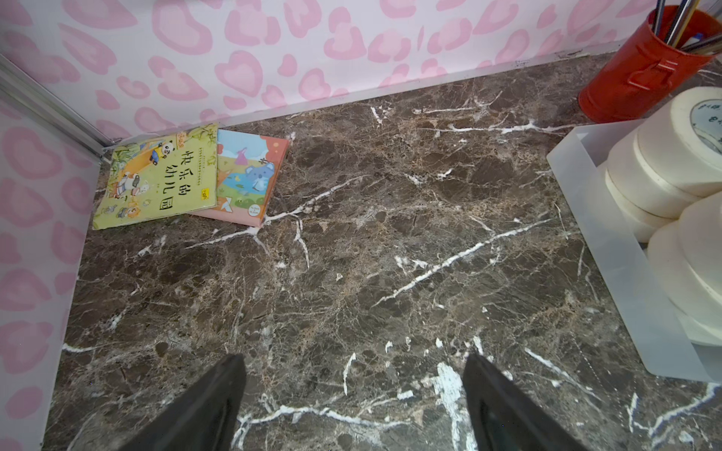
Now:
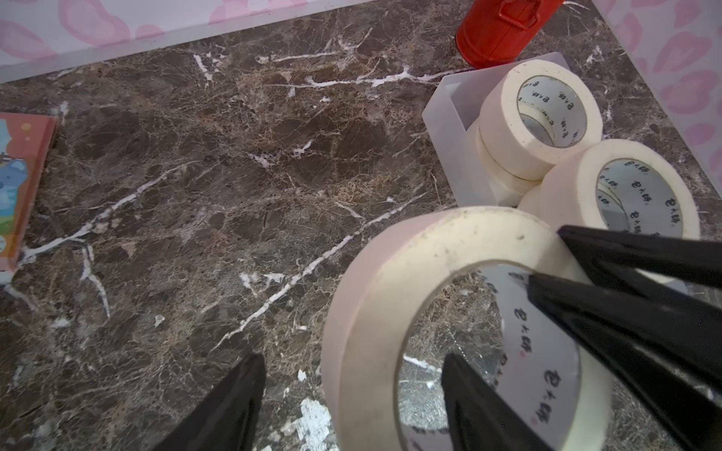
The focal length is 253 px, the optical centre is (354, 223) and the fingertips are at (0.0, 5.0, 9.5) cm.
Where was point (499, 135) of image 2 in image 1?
[630, 175]
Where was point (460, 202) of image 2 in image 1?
[583, 231]
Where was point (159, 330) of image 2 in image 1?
[338, 284]
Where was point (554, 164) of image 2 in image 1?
[692, 201]
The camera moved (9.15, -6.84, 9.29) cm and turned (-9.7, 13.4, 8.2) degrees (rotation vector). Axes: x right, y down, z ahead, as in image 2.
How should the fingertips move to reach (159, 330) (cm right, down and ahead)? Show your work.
In image 1: (338, 284)
Lens distortion: small
Without the rotation = (338, 284) rotated by (9.7, -13.4, -8.2) degrees = (284, 247)
Parallax in x = 284 - 159 = 125 px
Pixels from centre = 284 - 354 = -70 px
Depth = (focal length * move right - pixels from centre * move ahead) / parallax = (253 * 9.15 - (-70) * 9.29) / 125 = (2314.95 - (-650.3)) / 125 = 2965.25 / 125 = 23.7 cm
Right of the camera ≈ -18.2 cm
Down from the camera ≈ 9.4 cm
Offset = (right, down, depth) - fingertips = (-18.2, 9.4, 23.7) - (0.0, 5.0, 9.5) = (-18.2, 4.4, 14.2) cm
Between the fingers? no
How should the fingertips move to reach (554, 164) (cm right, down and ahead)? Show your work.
In image 1: (692, 201)
Lens distortion: small, but non-square pixels can throw off triangulation
Depth by eye ≈ 24.5 cm
Right of the camera ≈ 19.4 cm
Down from the camera ≈ -5.4 cm
Offset = (right, down, depth) - fingertips = (19.4, -5.4, 24.5) - (0.0, 5.0, 9.5) = (19.4, -10.4, 15.0) cm
Between the fingers? no
